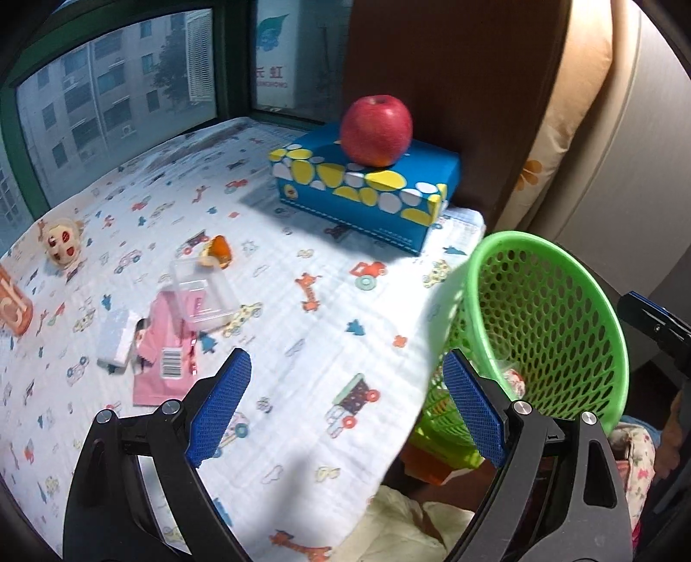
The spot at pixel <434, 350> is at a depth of 0.24 m.
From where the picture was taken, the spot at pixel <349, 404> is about 0.21 m away.
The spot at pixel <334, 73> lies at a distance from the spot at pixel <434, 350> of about 1.07 m.
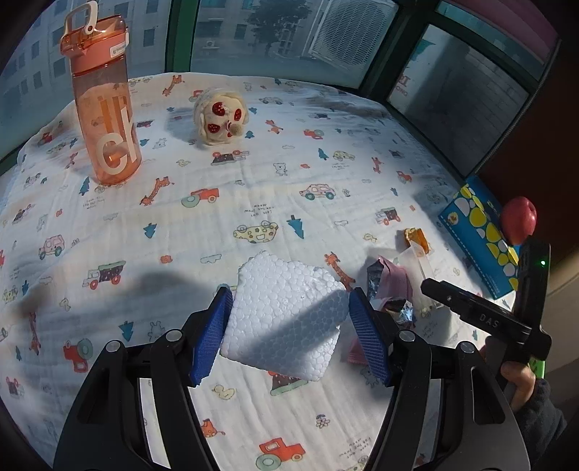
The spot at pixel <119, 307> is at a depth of 0.16 m.
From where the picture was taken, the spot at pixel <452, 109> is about 0.76 m away.
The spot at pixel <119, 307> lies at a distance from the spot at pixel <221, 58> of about 0.51 m.
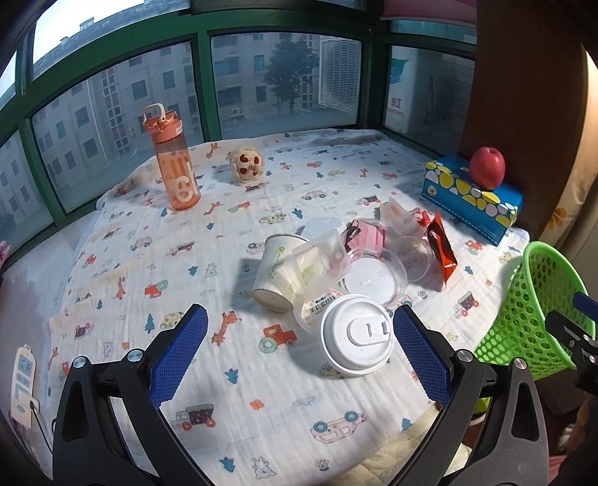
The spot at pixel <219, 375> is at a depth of 0.22 m.
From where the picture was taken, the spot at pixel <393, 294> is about 0.29 m away.
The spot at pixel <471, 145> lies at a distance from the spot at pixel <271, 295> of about 0.59 m.
